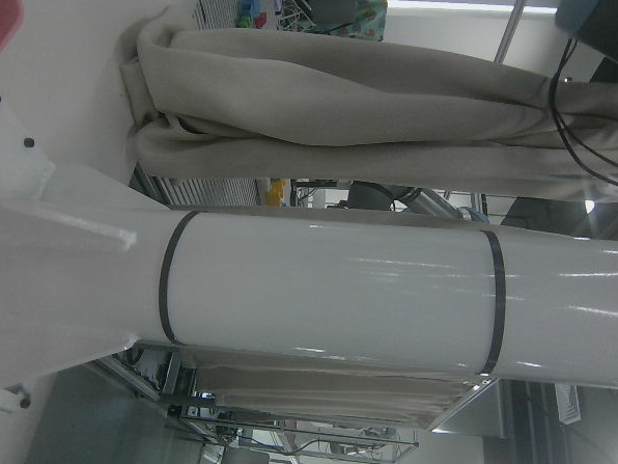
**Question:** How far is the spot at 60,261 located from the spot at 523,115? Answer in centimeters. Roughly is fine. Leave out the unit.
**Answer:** 67

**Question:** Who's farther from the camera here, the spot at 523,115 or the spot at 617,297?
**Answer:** spot at 523,115

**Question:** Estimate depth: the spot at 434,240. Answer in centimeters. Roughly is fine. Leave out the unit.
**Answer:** 40

